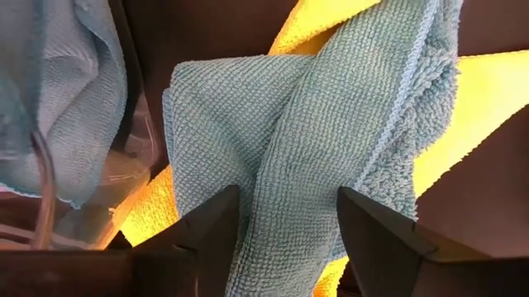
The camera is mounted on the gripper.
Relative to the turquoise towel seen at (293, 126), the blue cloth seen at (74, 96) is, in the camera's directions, 4.0 inches to the left, 0.7 inches up and 1.0 inches forward.
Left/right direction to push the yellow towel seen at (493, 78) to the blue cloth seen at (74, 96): left.
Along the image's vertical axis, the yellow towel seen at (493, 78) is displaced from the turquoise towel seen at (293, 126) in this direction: up.
